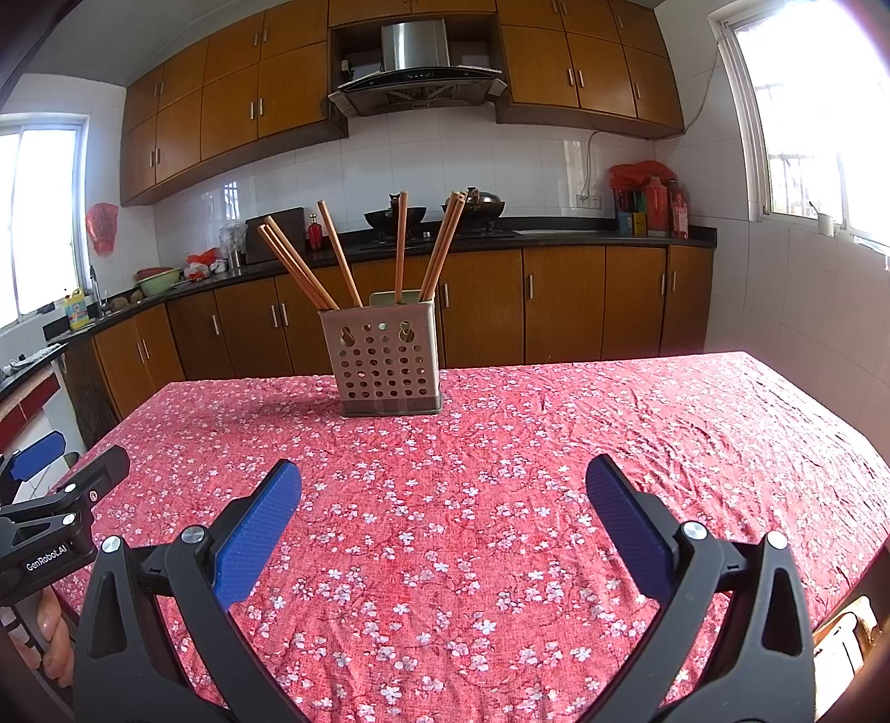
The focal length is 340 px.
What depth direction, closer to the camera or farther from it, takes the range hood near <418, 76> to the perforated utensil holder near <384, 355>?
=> closer
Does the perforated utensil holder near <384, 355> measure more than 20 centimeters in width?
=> No.
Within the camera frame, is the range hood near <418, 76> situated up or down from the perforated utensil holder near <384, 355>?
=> up
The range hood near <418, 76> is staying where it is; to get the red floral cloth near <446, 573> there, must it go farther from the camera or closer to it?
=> farther
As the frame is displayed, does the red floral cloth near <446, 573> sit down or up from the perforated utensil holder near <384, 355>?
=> down
